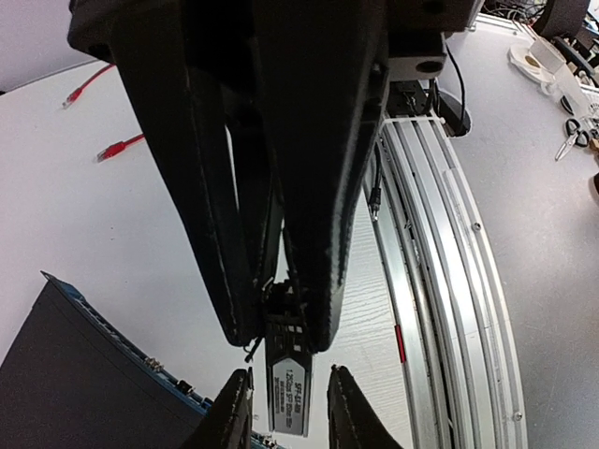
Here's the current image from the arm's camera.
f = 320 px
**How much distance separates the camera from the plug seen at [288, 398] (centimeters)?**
9.3 cm

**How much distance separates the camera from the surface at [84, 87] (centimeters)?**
44.7 cm

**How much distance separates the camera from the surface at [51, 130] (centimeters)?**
41.1 cm

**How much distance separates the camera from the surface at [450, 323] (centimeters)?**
30.9 cm

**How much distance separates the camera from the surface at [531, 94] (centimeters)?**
47.0 cm

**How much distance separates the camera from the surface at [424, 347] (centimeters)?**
30.7 cm

